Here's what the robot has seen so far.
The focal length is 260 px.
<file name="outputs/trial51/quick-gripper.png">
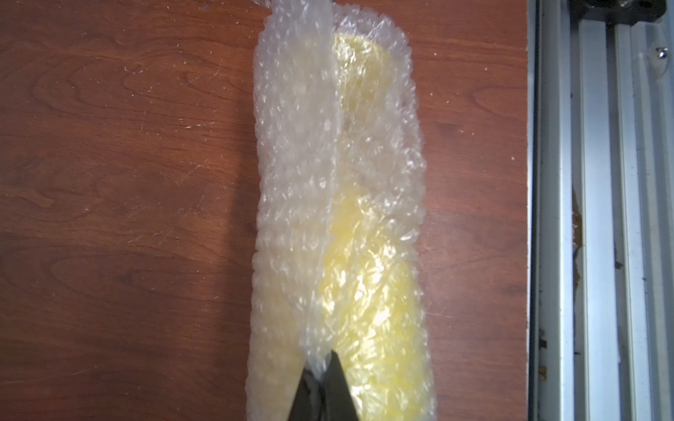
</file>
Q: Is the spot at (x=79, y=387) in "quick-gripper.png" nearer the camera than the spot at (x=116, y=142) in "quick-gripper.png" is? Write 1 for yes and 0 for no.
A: 1
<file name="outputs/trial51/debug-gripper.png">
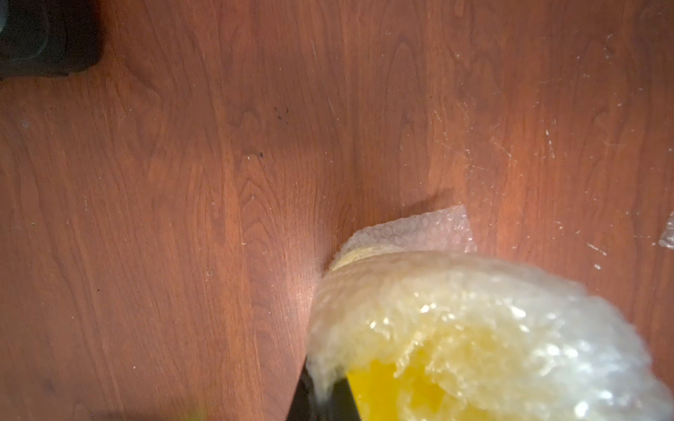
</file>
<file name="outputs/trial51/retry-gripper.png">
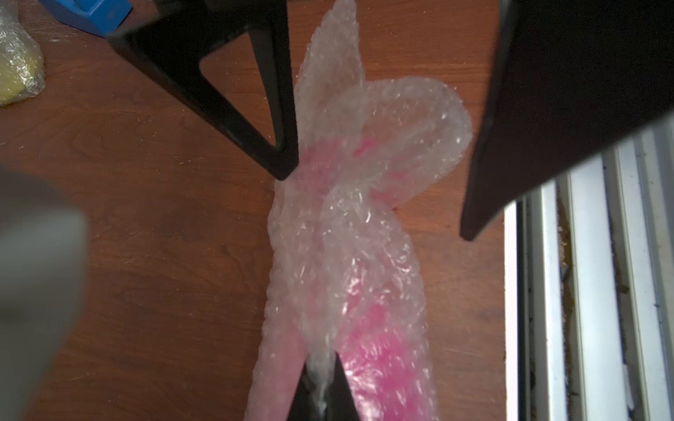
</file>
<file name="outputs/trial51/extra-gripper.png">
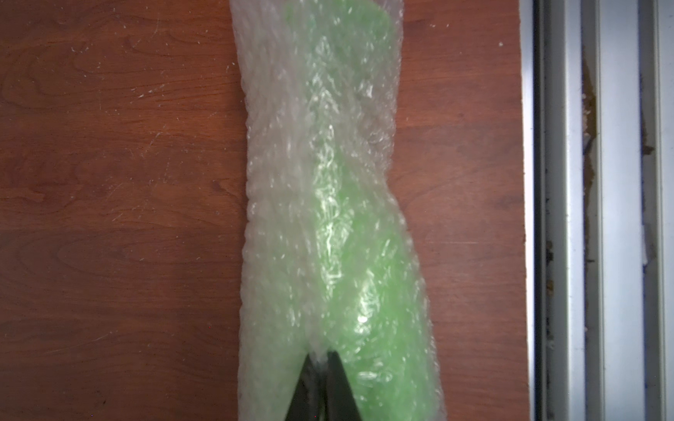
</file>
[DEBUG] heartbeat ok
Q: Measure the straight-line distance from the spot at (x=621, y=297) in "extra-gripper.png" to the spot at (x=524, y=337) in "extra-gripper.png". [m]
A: About 0.058 metres
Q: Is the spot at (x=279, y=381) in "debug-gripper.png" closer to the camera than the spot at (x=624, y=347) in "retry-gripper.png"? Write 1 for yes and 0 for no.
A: 0
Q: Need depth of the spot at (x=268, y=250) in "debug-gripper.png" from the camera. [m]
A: About 0.241 metres
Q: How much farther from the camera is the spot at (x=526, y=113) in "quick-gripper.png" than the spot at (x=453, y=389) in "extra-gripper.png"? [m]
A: 0.049 metres
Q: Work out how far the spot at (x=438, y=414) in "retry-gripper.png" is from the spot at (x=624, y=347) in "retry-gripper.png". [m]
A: About 0.119 metres
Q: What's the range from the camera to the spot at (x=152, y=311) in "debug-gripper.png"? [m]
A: About 0.253 metres
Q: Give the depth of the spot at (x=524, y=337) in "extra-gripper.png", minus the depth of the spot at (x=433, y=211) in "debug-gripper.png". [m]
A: -0.072 metres
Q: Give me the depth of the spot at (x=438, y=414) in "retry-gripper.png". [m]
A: About 0.158 metres
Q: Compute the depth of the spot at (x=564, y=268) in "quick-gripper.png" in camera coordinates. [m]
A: About 0.193 metres
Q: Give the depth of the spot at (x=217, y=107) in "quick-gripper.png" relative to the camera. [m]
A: About 0.200 metres
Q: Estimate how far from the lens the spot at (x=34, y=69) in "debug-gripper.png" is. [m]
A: About 0.183 metres
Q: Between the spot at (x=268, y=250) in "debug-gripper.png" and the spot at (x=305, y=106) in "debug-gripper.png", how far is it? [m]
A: About 0.126 metres
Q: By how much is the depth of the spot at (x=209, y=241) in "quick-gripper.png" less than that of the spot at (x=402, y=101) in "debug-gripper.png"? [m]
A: 0.037 metres
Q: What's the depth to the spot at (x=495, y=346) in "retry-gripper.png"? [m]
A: About 0.165 metres
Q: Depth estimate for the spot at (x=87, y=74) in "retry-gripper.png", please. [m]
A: About 0.274 metres
